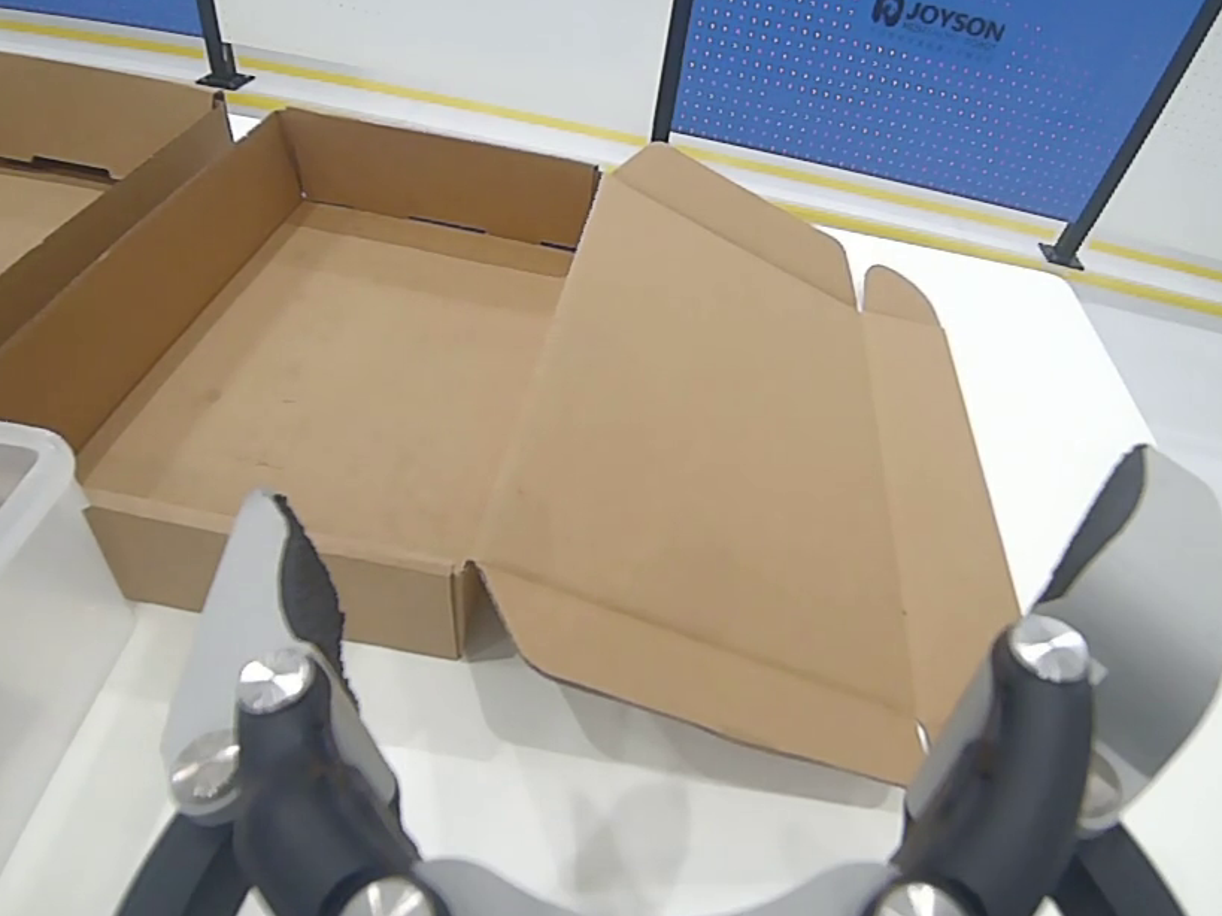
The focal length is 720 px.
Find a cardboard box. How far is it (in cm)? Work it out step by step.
Location: (705, 473)
Edges: (64, 290), (991, 515)
Size in the image = √((991 - 64)² + (515 - 290)²) = 954 px
Actual size ≈ 48.1 cm
Distance from the camera = focal length · actual size / size in the image = 720 · 48.1 / 954 = 36.3 cm
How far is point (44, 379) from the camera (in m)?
0.30
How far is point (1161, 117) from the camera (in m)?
2.11
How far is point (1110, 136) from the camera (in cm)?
217.6
